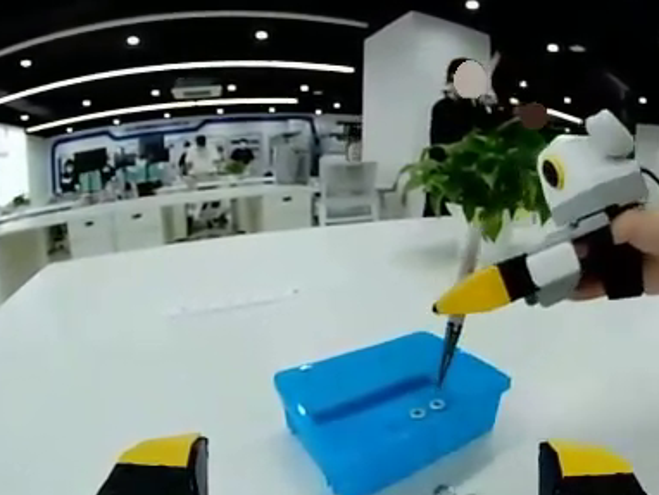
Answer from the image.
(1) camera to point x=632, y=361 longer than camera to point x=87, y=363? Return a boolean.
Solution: false
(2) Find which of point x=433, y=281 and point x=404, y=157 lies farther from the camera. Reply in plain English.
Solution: Point x=404, y=157 is more distant.
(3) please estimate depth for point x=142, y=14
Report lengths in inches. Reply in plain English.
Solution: It's 108.6 inches away.
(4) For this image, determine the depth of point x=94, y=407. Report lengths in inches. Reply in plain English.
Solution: Approximately 12.1 inches.
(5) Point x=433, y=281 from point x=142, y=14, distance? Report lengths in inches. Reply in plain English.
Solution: Around 151.1 inches, point to point.
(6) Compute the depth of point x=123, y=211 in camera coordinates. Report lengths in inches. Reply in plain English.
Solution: I'd say 93.3 inches.
